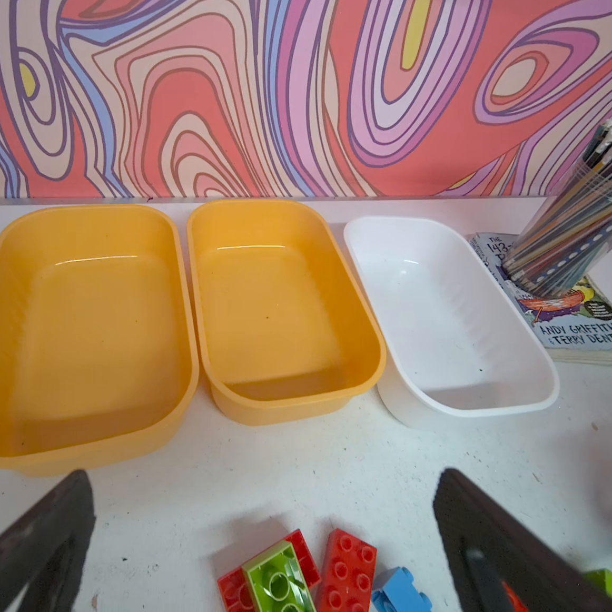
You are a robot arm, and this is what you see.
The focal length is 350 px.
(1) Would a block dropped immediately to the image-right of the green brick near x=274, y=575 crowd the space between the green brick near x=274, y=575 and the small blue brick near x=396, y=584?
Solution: yes
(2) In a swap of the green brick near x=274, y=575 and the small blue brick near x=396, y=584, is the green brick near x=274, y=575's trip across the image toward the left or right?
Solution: right
